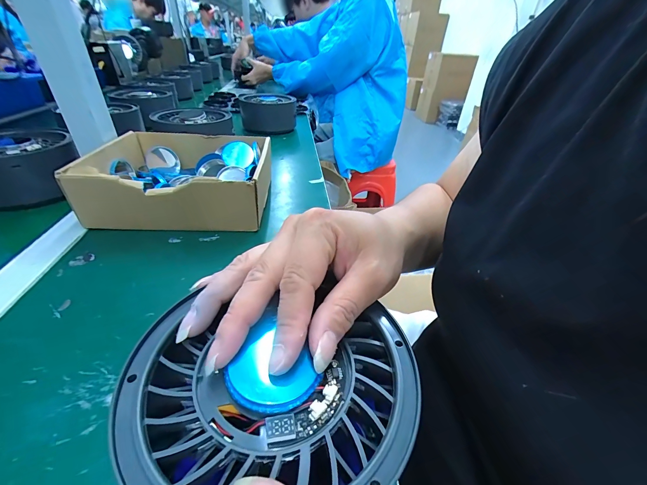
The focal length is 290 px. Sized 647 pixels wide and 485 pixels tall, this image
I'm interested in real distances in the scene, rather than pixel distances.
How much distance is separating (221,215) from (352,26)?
1030mm

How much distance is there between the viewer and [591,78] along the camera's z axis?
0.165 m

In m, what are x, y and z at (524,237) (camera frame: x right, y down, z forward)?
(0.117, -0.003, 0.170)

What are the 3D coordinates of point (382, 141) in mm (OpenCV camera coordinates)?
(251, -429, 1240)

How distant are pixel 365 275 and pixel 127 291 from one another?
0.766 ft

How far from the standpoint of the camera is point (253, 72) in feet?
4.260

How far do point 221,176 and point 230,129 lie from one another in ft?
0.718

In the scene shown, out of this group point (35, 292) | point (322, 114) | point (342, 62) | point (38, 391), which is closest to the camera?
point (38, 391)

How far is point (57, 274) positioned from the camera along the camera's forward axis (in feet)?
0.929

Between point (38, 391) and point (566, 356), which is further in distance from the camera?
point (38, 391)

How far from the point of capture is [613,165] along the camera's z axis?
0.134m

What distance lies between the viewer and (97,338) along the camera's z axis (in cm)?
22.9

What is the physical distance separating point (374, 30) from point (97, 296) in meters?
1.206

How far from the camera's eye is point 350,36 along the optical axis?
1046 millimetres

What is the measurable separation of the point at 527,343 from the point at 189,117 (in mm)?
598

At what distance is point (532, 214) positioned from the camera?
169mm

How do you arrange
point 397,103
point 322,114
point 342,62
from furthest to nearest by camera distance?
1. point 322,114
2. point 397,103
3. point 342,62

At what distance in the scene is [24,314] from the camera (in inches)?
9.63

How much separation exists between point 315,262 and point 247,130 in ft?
2.295

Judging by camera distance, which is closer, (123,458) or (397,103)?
(123,458)

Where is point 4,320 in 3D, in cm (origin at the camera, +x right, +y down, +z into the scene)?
(-26.1, 6.4, 23.9)

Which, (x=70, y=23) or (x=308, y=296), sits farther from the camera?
(x=70, y=23)

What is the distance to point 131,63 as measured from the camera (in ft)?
4.385
